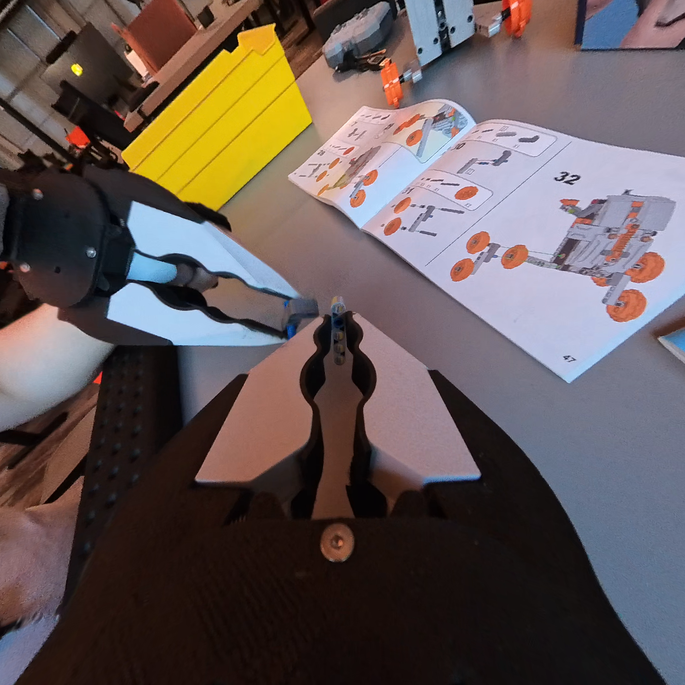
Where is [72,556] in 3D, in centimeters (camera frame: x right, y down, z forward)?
(-18.6, 14.8, 19.8)

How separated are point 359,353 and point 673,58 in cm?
27.1

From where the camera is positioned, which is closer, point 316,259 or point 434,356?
point 434,356

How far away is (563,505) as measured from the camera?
0.109 m

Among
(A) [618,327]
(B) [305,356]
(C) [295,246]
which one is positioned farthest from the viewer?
(C) [295,246]

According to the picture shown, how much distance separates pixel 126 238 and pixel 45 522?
340mm

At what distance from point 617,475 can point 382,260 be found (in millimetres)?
172

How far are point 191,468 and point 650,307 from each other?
182mm

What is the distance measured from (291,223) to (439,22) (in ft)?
0.790

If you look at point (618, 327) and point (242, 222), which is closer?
point (618, 327)

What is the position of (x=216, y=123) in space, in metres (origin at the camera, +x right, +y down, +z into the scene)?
(-0.159, -0.275, 0.362)

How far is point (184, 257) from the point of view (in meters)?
0.155

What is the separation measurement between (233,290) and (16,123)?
676.9 cm

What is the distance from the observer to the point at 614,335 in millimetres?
125

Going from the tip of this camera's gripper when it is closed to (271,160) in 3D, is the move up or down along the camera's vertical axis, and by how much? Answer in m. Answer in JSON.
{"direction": "up", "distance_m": 0.253}

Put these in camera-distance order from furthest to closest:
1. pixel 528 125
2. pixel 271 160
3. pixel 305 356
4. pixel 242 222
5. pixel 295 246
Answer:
pixel 271 160
pixel 242 222
pixel 295 246
pixel 528 125
pixel 305 356

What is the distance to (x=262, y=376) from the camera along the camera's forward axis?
0.307 ft

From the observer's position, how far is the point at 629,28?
0.607 ft

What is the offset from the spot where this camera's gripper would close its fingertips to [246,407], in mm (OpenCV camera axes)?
(-26, 32, -71)

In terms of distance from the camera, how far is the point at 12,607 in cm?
23.8

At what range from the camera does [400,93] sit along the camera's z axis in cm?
29.6

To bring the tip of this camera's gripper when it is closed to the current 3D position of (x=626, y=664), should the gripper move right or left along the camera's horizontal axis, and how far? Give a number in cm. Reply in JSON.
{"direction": "right", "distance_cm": 4.2}

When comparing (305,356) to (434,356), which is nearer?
(305,356)

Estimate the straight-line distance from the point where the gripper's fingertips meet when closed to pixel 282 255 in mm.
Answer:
165

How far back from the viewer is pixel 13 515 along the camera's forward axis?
0.303m

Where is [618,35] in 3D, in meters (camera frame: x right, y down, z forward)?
(0.185, -0.205, 0.192)

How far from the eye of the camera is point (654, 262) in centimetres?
13.0
